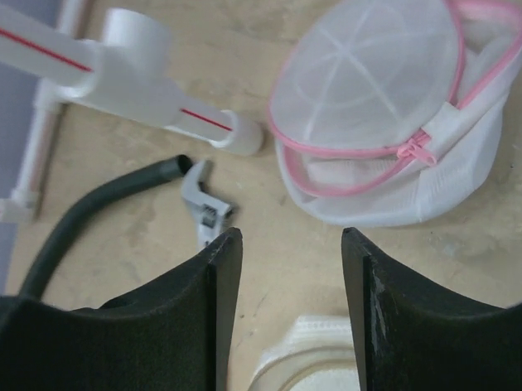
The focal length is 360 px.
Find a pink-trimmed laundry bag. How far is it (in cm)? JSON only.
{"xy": [401, 68], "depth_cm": 24.4}
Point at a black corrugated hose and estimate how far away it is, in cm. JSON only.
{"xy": [162, 171], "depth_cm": 37.6}
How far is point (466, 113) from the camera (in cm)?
22.6
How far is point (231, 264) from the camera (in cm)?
12.1
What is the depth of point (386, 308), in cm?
7.8
